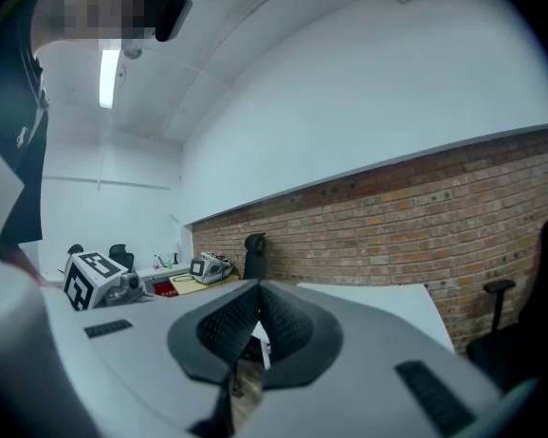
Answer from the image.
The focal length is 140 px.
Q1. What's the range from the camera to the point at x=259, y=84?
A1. 1044 millimetres

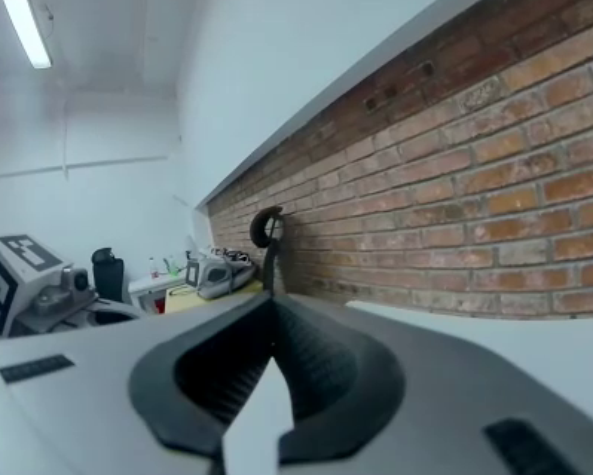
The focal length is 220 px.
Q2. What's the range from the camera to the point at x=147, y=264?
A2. 2092 millimetres

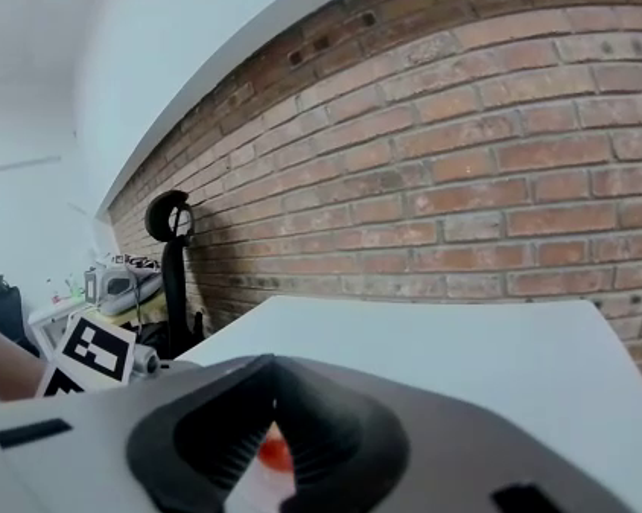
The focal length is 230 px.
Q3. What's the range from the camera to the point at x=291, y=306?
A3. 609 millimetres

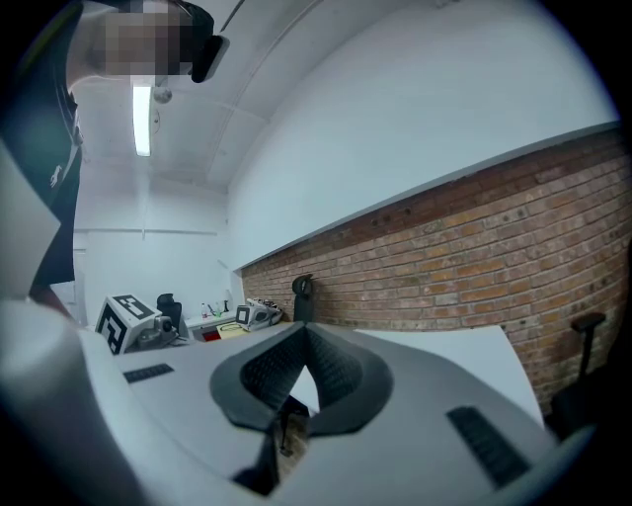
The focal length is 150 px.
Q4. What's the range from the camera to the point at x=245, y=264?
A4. 1751 millimetres

